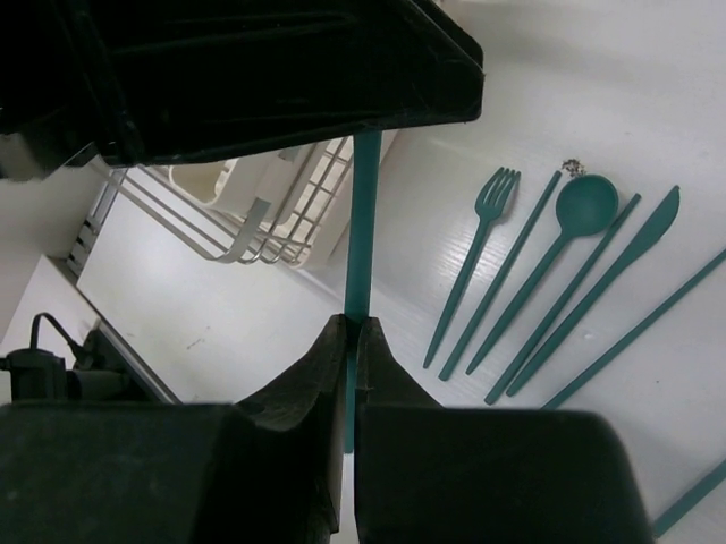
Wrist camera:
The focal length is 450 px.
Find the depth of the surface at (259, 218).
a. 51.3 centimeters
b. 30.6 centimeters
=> b.
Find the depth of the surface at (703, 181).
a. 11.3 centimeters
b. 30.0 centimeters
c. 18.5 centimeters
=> b.
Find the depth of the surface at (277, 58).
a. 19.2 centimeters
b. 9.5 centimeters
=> b.
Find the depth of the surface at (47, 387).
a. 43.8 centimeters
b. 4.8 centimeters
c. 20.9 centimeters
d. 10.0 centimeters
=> a.
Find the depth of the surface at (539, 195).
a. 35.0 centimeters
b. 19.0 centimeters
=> a.
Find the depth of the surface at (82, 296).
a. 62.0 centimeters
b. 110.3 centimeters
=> a.
